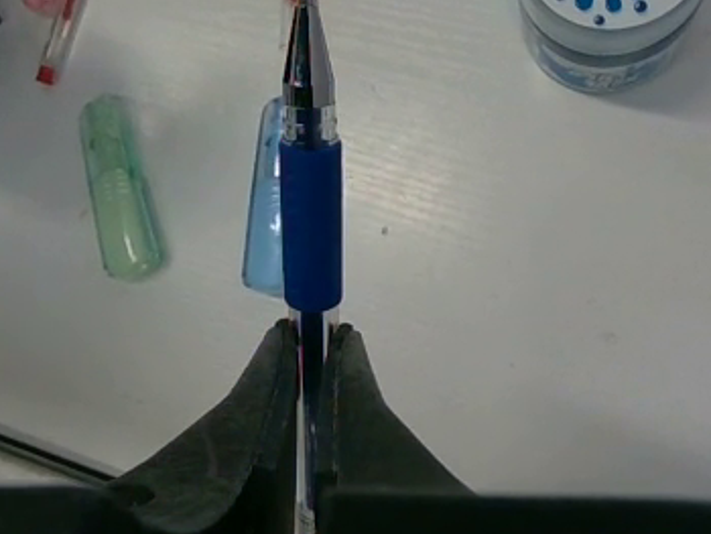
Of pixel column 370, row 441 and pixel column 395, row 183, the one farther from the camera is pixel column 395, row 183.
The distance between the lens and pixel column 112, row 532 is 4cm.
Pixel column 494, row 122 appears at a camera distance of 33cm.
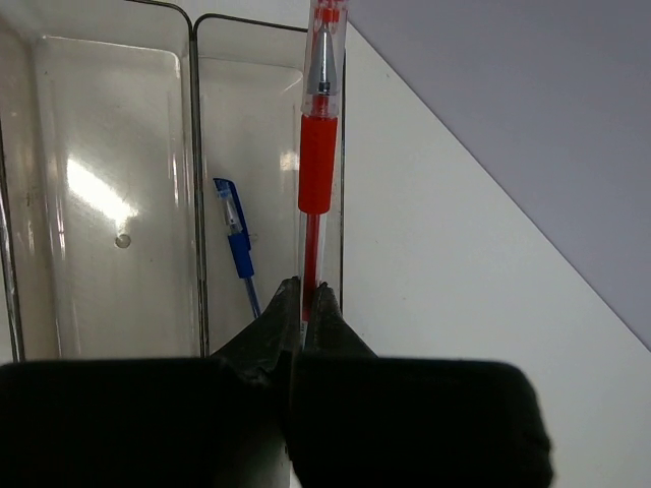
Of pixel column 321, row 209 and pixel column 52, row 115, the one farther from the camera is pixel column 52, row 115.
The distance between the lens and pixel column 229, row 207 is 25cm.
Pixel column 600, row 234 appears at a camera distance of 33cm.
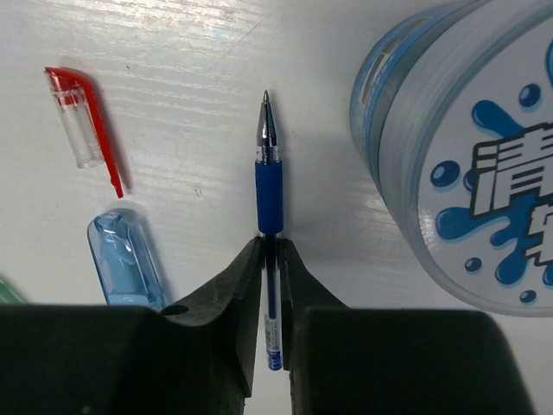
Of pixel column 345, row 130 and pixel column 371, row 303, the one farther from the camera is pixel column 371, row 303.
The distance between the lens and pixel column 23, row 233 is 15cm.
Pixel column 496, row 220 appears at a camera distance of 6cm.
